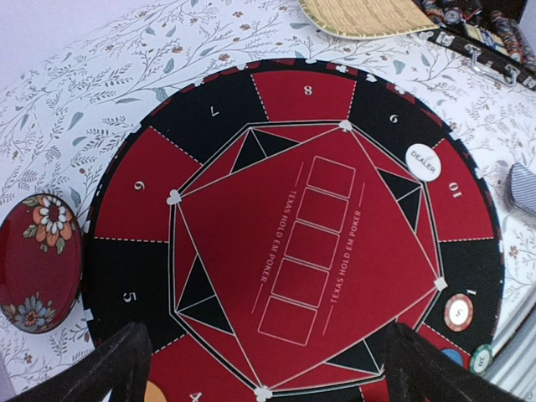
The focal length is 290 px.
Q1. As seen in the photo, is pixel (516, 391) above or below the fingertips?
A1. below

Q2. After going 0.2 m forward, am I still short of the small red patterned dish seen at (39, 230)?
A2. no

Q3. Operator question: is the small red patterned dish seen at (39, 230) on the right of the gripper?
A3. no

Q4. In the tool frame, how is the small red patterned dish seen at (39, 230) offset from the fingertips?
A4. left 0.262 m, down 0.059 m, forward 0.153 m

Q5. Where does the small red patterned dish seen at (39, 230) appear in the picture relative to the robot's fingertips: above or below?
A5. above

